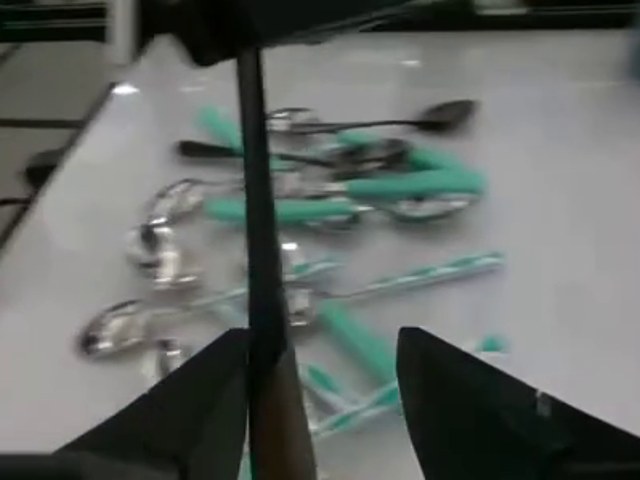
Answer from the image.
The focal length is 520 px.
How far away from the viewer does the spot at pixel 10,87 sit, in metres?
2.300 metres
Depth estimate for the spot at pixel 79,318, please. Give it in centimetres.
32.7 centimetres
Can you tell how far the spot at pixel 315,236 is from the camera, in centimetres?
37.7 centimetres
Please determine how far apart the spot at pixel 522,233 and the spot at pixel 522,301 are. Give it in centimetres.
6.1 centimetres
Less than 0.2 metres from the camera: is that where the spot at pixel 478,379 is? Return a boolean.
true
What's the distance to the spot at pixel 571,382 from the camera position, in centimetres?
29.1 centimetres
